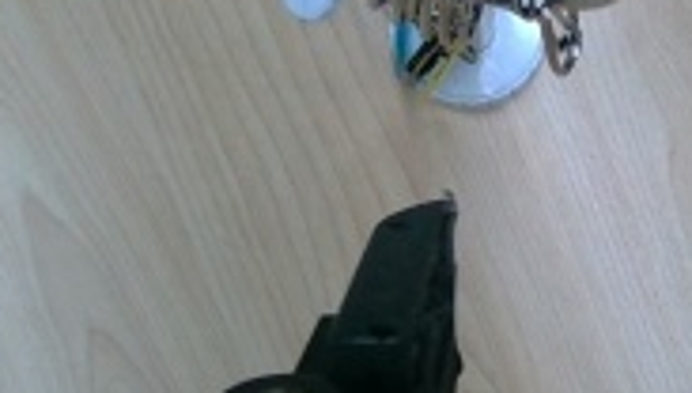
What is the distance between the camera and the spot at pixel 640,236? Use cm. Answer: 29.6
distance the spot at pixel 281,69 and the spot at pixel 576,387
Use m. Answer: 0.163
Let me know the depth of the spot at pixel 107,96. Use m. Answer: 0.331
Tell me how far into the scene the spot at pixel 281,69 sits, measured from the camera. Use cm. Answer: 32.1
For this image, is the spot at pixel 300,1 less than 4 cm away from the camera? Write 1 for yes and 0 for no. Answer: 0
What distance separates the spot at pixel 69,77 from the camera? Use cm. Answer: 33.4
